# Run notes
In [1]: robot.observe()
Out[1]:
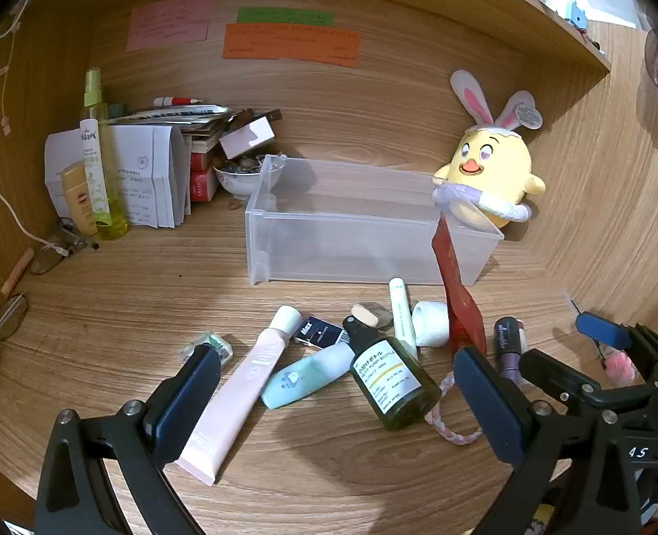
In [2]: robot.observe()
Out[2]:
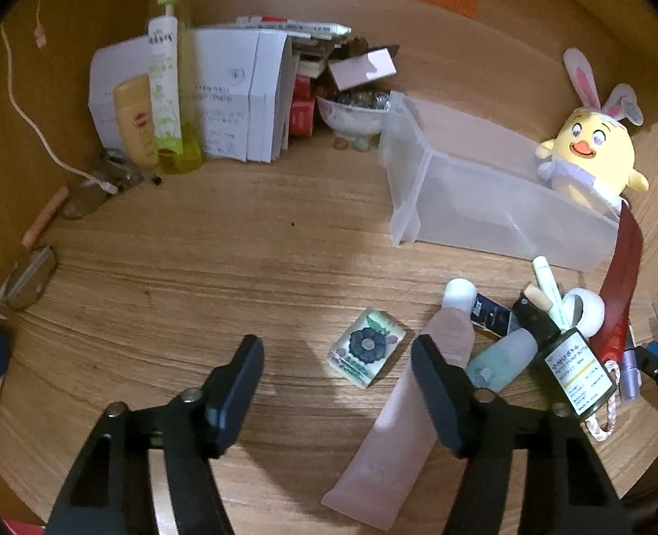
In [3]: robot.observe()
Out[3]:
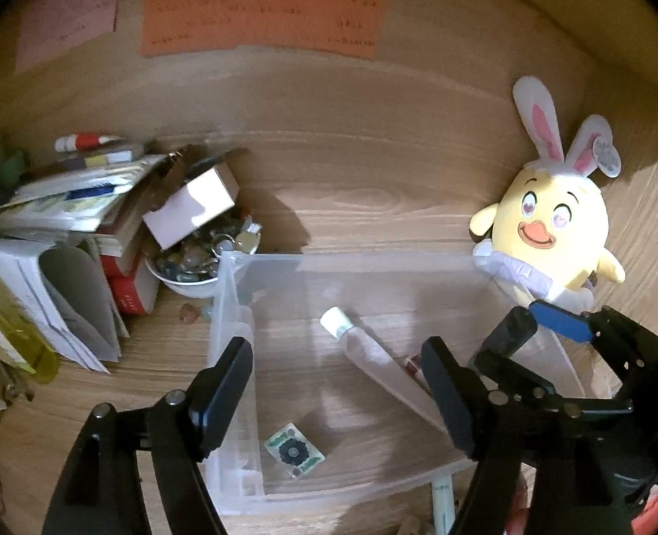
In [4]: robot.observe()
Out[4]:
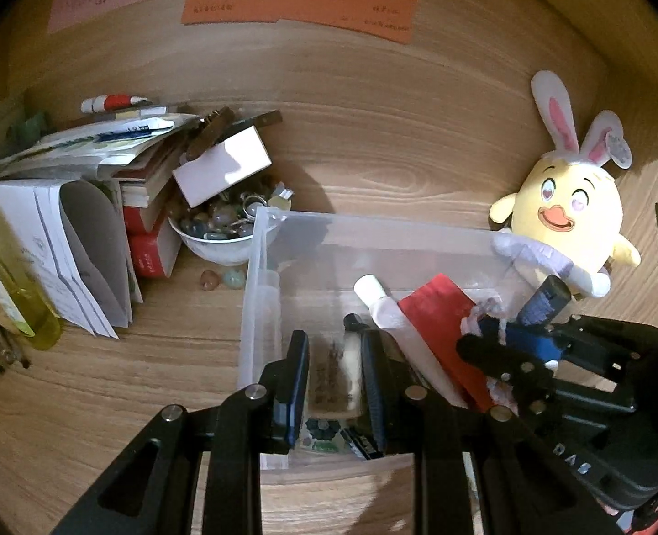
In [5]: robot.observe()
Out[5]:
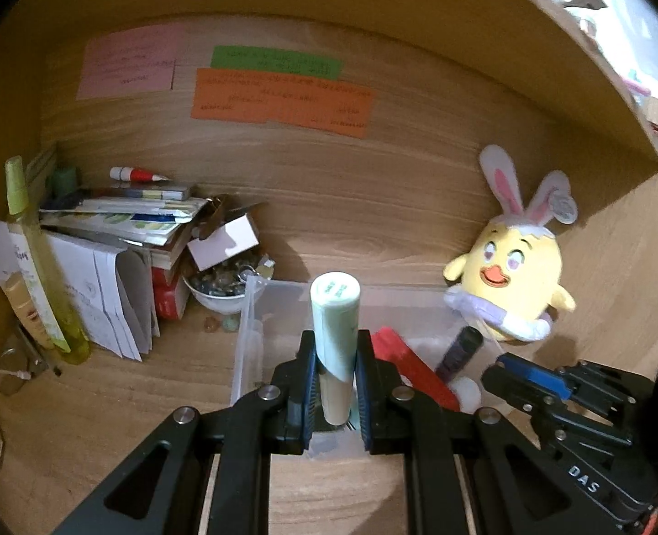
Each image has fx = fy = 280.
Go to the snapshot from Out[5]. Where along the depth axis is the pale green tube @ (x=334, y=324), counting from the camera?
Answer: ~0.09 m
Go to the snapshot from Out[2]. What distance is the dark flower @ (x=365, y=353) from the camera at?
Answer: ~0.13 m
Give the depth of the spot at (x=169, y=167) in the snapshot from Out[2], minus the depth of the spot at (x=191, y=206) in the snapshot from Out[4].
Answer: 0.04 m
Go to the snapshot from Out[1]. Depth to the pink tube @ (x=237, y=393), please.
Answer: ~0.16 m
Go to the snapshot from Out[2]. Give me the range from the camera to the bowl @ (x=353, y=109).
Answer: ~0.27 m
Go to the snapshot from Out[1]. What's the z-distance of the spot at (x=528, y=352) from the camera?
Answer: ~0.13 m
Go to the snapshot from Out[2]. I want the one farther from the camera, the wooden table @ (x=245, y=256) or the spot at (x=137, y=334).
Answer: the wooden table @ (x=245, y=256)
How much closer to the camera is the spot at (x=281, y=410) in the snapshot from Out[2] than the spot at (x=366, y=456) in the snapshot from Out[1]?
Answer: 0.03 m
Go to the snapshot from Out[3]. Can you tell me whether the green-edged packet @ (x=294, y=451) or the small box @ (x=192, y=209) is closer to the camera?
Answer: the green-edged packet
